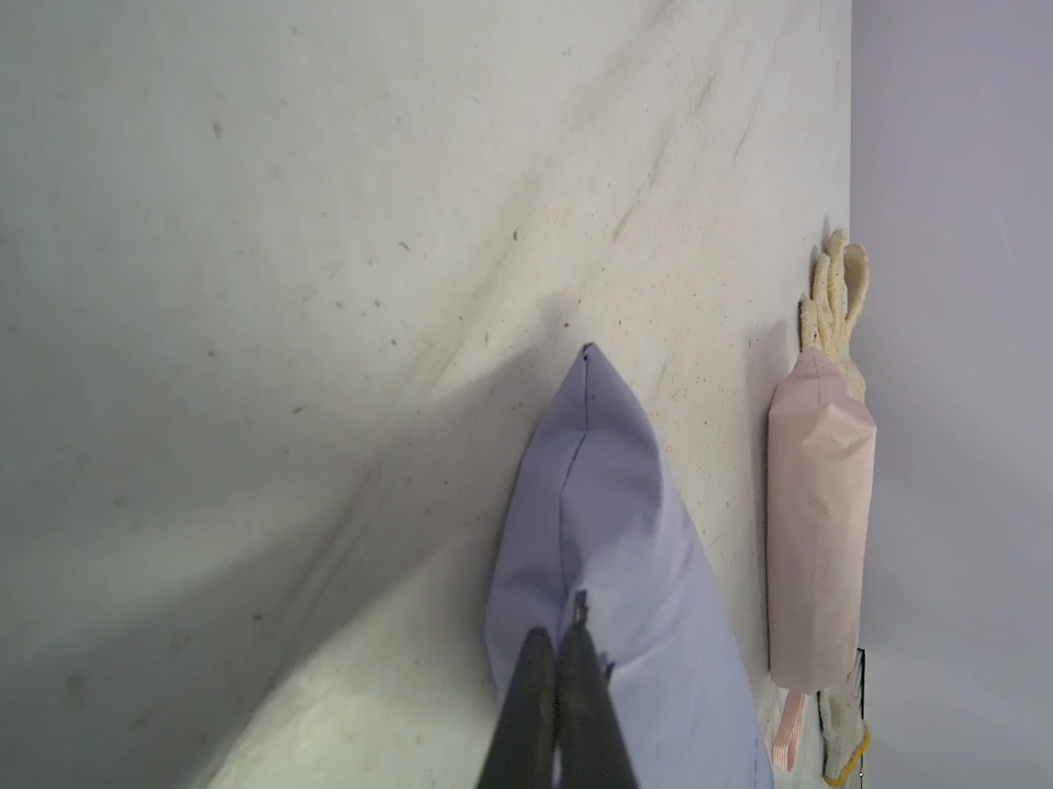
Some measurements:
Which statement about distance from the camera is false: the smooth pale pink fabric roll at x=820, y=452 is nearer or the cream knitted work glove at x=830, y=311 is nearer?
the cream knitted work glove is nearer
If depth is the z coordinate along the optical axis, pointing away from the lens, is the depth of the cream knitted work glove at x=830, y=311 higher than that of the lilac fabric pouch at x=600, y=531?
yes
To set a cup at the far right of the pair in the image, next to which object should it go, the cream knitted work glove at x=830, y=311 or the lilac fabric pouch at x=600, y=531?
the cream knitted work glove
Is it wrong to say that the smooth pale pink fabric roll at x=820, y=452 sits left of the lilac fabric pouch at x=600, y=531 from the camera's point of view?
yes
